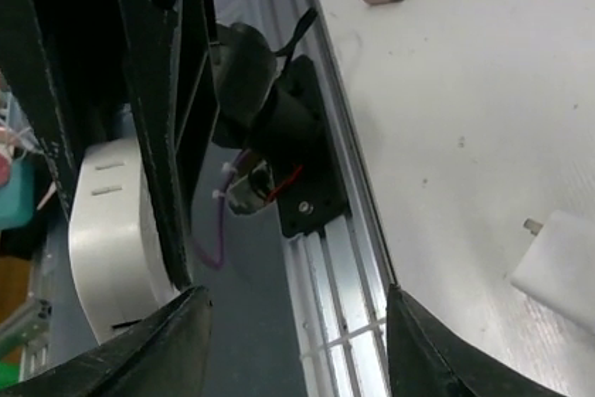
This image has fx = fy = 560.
Moving the larger white adapter at x=123, y=282 over to the white plug adapter at x=582, y=271 requires a horizontal shift in the frame to the right.
Along the camera's depth axis, the larger white adapter at x=123, y=282 relative to the white plug adapter at x=582, y=271 is closer.
